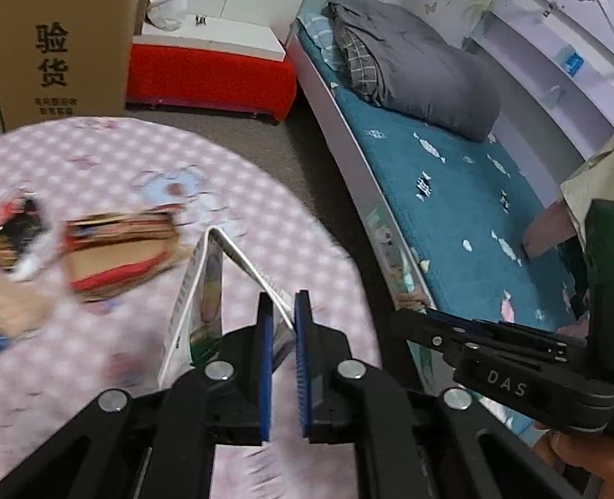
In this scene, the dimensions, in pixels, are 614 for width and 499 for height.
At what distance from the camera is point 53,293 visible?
246mm

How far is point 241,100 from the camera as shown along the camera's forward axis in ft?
4.77

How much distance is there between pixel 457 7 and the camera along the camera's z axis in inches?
61.33

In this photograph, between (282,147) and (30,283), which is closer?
(30,283)

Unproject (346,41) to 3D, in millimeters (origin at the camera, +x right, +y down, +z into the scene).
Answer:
(183, -875, 1257)

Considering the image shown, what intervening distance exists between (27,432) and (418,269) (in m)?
0.90

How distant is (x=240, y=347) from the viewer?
92 mm

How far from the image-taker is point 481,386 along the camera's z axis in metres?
0.14

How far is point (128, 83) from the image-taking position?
45.70 inches

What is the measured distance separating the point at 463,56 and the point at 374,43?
520mm

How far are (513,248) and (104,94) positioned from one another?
1.56 meters

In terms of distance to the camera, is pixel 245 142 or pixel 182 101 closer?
pixel 182 101

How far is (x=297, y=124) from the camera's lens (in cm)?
173.8

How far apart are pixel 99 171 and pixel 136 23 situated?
43.81 inches

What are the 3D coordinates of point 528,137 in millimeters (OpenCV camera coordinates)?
(1297, -602, 1603)

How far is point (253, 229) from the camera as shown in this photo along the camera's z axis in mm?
377

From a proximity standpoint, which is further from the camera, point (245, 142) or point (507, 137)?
point (507, 137)

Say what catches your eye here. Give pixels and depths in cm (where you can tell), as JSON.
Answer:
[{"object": "tall cardboard box", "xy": [65, 33], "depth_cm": 62.6}, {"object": "flattened white carton", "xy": [199, 295]}, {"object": "red-and-white chest", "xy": [211, 66], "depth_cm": 123.9}, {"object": "dark snack wrapper", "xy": [9, 234], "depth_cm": 23.3}, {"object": "bed", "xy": [445, 177], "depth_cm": 121.4}, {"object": "red-brown bag", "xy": [121, 251], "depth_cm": 26.7}]
